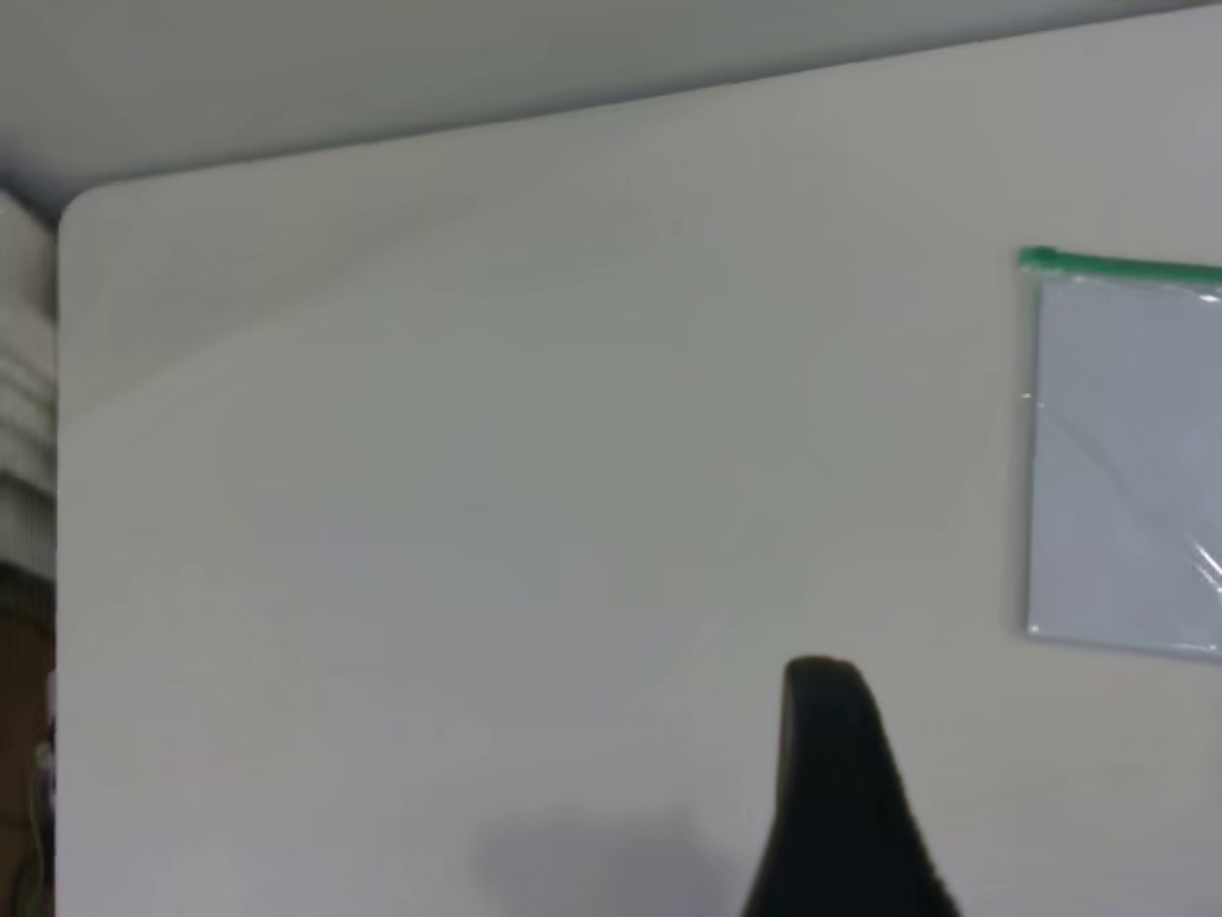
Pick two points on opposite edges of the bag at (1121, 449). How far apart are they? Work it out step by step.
Real size ≈ 22.4 cm
Edges: (1121, 262), (1121, 646)
Size in pixels = 646 - 262 = 384 px
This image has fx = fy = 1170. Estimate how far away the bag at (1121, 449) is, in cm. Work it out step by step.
Distance = focal length · real size / size in pixels = 1170 · 22.4 / 384 = 68.2 cm
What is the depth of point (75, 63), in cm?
65.6
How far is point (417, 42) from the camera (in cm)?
68.6
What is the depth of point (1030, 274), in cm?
70.0
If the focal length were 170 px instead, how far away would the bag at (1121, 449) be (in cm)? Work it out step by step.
Distance = focal length · real size / size in pixels = 170 · 22.4 / 384 = 9.9 cm
